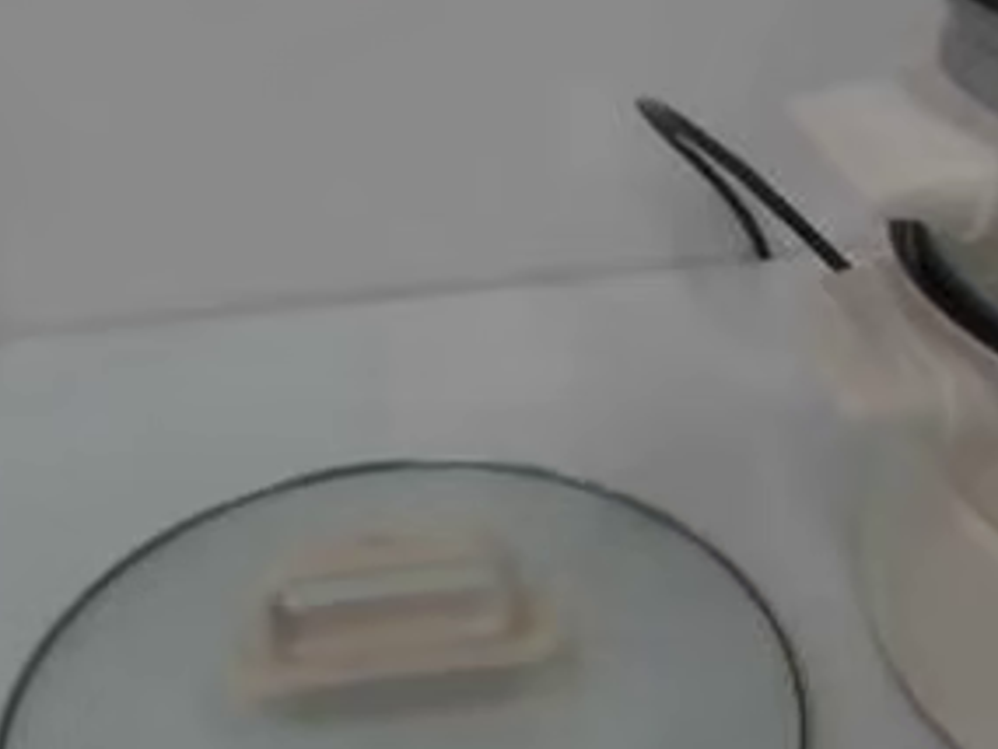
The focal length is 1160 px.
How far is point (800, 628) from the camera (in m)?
0.413
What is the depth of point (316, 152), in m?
0.594
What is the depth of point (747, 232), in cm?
64.5
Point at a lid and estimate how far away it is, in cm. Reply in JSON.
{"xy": [456, 638], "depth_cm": 37.2}
